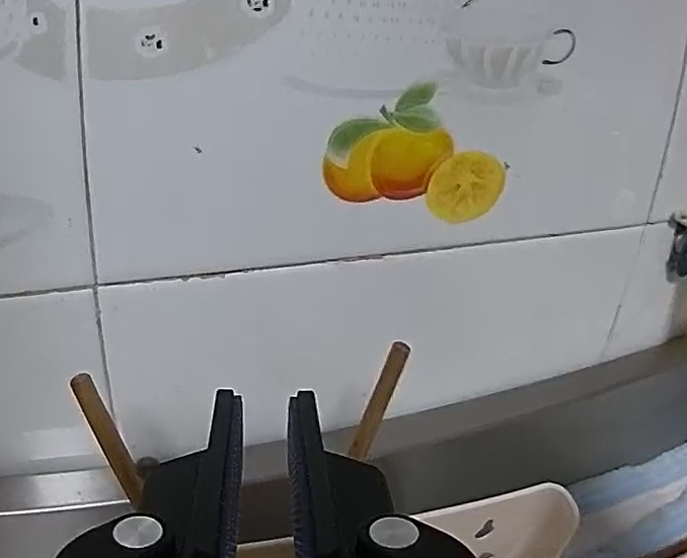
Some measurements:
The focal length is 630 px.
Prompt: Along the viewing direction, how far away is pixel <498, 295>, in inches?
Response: 13.8 inches

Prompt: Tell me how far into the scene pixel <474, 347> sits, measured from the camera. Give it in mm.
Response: 363 millimetres

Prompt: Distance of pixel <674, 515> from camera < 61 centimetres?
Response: Yes

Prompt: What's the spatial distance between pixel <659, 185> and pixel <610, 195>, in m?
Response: 0.047 metres

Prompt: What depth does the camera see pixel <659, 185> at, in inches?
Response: 14.3 inches

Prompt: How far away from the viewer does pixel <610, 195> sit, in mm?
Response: 348 millimetres

